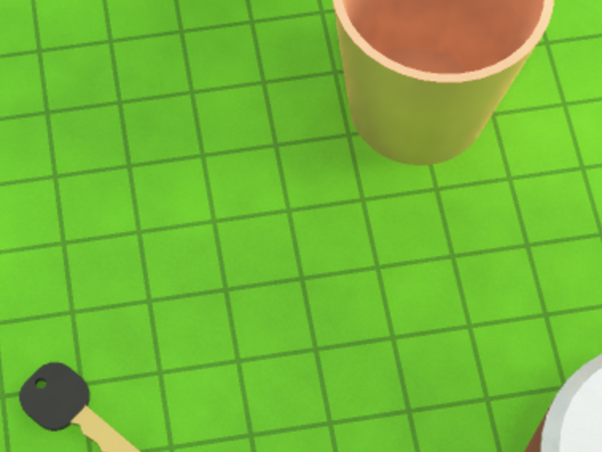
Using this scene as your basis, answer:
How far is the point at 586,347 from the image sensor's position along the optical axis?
0.534 m

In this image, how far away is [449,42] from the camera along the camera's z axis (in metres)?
0.574

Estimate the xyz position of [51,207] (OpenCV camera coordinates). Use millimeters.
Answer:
(-91, -7, 551)

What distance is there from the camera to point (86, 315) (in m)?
0.532

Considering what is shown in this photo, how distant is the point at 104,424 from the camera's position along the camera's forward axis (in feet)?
1.681

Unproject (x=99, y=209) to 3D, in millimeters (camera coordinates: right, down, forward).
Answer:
(-73, -6, 551)

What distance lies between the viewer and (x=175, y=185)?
55.6 cm

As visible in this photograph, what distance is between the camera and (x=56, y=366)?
52.0cm

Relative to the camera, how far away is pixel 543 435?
0.395m

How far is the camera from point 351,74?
1.723ft

